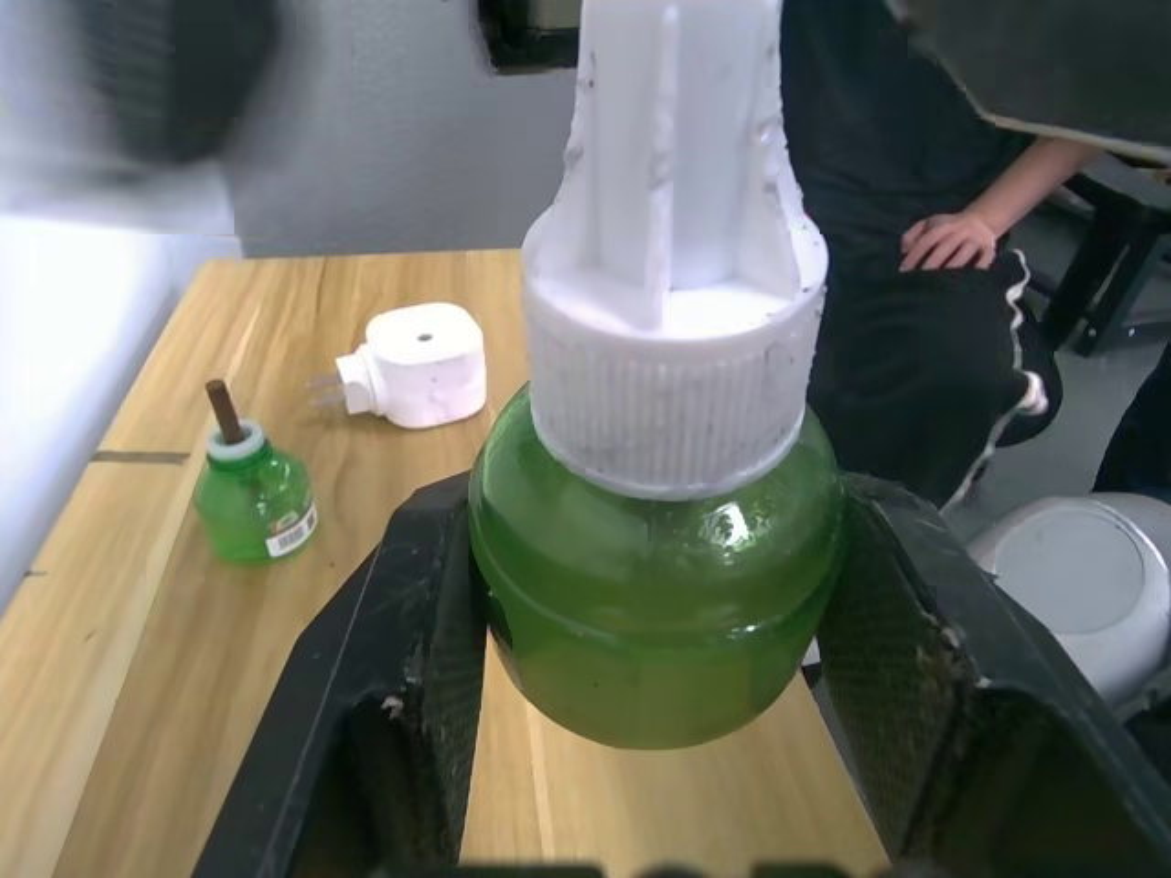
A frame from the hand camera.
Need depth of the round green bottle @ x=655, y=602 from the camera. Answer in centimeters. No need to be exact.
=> approximately 7 centimeters
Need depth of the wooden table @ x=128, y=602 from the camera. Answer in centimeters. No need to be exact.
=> approximately 29 centimeters
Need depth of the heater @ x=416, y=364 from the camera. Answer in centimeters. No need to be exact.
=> approximately 35 centimeters
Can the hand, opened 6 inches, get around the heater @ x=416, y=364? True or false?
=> true
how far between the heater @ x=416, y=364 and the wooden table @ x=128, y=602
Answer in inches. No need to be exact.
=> approximately 6 inches
